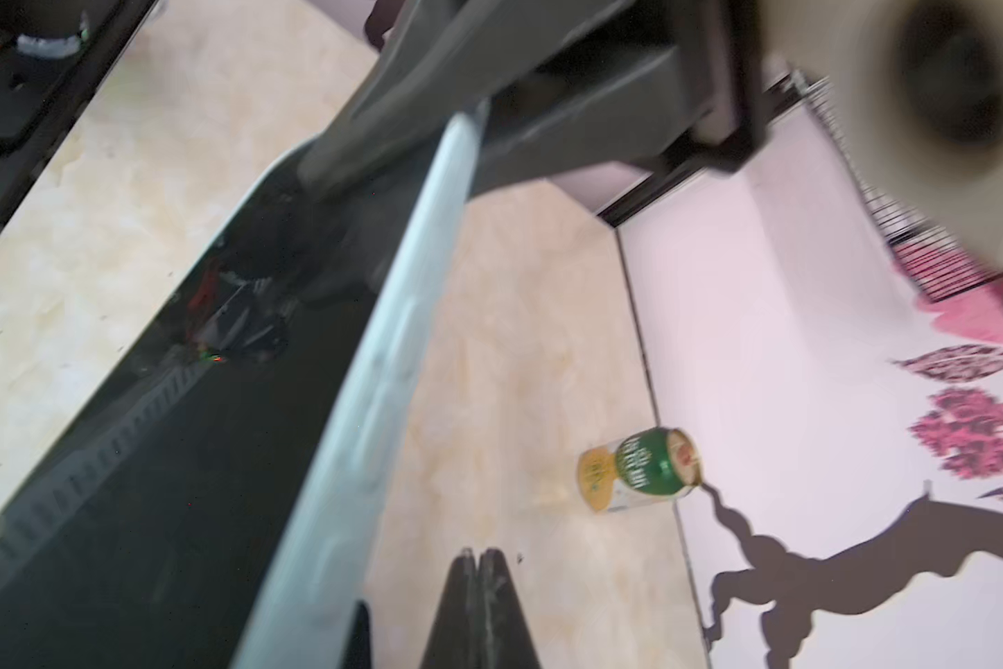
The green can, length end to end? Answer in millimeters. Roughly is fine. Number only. 122
